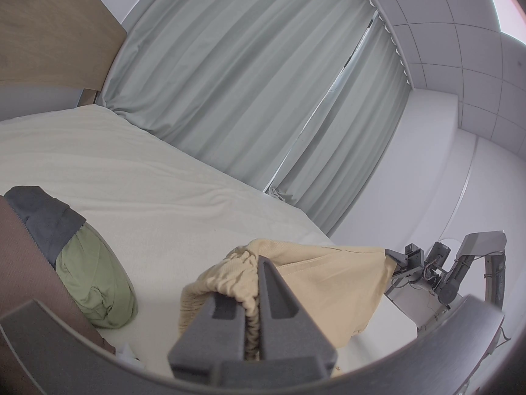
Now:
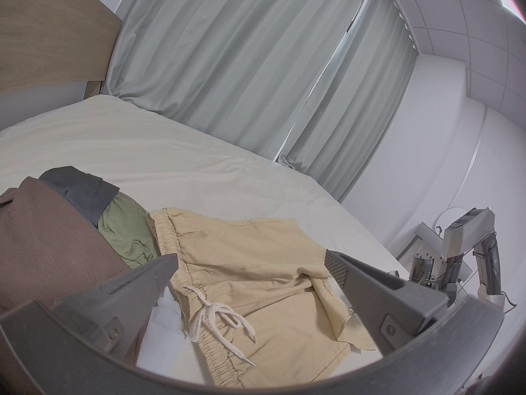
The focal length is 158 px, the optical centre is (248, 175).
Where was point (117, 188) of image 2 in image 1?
[83, 219]
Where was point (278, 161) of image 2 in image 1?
[268, 192]
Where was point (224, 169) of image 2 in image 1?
[209, 201]
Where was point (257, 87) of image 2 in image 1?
[252, 116]
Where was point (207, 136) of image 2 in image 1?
[197, 161]
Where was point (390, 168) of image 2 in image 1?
[381, 201]
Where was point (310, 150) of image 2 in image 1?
[301, 182]
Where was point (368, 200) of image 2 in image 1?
[358, 233]
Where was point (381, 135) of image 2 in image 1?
[372, 169]
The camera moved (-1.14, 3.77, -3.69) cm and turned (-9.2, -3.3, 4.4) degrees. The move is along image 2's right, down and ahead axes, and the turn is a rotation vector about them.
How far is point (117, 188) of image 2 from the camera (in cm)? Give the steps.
In image 1: (83, 219)
Lens distortion: too large to triangulate
Estimated depth ≈ 24.3 cm
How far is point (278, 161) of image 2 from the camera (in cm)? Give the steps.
In image 1: (268, 192)
Lens distortion: small
Without the rotation = (268, 192) rotated by (9.2, 3.3, -4.4) degrees = (278, 165)
Shift in y = 165 - 161 = 4 px, too small to triangulate
Estimated depth ≈ 145.5 cm
